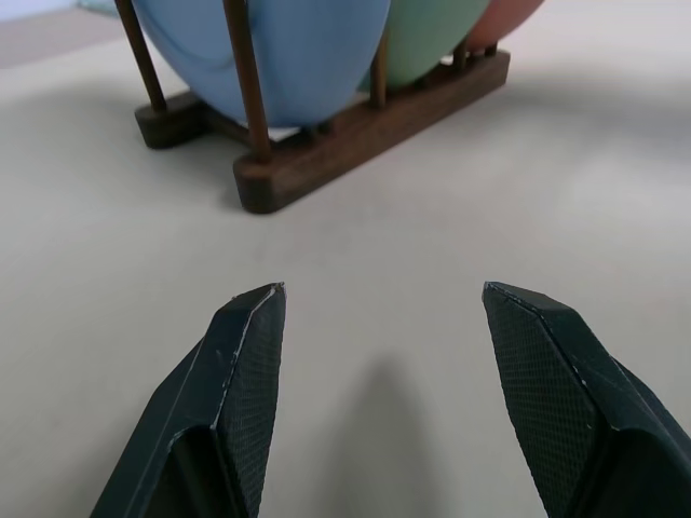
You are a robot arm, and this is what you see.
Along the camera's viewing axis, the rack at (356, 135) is 20.7 cm out.
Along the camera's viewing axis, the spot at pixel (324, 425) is 11.4 cm out.
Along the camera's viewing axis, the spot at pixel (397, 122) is 22.6 cm out.
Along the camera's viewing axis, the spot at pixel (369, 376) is 12.5 cm out.
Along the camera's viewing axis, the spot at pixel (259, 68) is 15.9 cm out.
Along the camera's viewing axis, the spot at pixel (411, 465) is 10.5 cm out.
